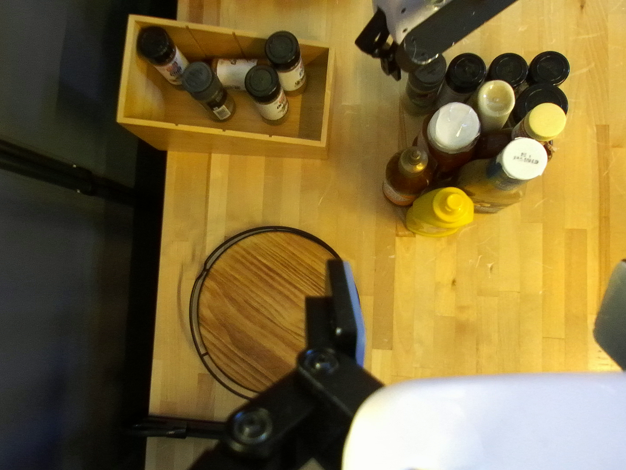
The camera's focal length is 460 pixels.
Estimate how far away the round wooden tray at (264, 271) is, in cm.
65.2
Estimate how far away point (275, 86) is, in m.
0.581
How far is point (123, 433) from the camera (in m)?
0.652
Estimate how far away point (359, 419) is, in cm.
7.8
